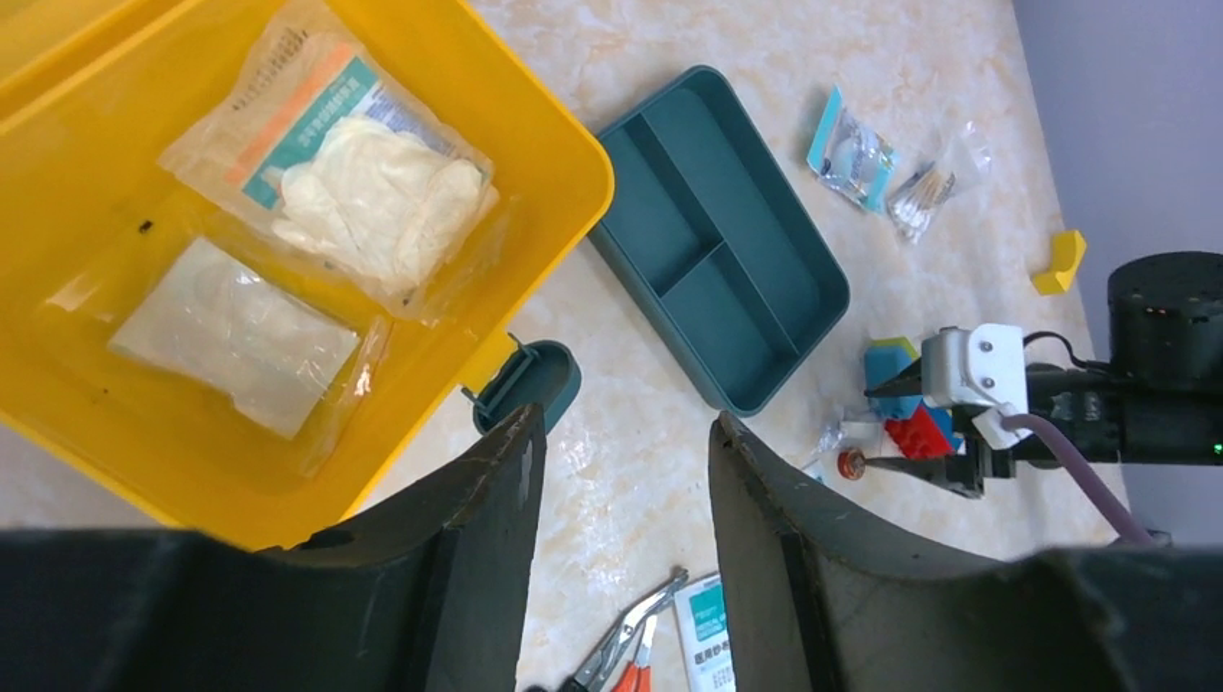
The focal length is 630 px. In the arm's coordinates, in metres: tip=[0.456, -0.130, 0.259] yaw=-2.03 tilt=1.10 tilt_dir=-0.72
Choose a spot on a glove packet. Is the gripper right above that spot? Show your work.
Glove packet: pixel (361, 180)
Where the gripper would land: (436, 440)
Offset right in the image ≈ -0.054 m
Offset up in the image ≈ 0.117 m
Image right, in the arm's axes = (cos(yaw), sin(yaw)) = (cos(-2.03), sin(-2.03)) = (-0.443, -0.896)
Image up, in the arm's axes = (-sin(yaw), cos(yaw)) = (0.896, -0.443)
Move = offset right × image right + offset up × image up = -0.054 × (-0.443, -0.896) + 0.117 × (0.896, -0.443) = (0.129, -0.003) m
Target = tip + move = (0.456, -0.130) + (0.129, -0.003) = (0.585, -0.133) m
Distance to move = √(0.129² + (-0.003)²) = 0.129 m
Lined up (within 0.02 m)? 0.129 ≥ 0.02, so no
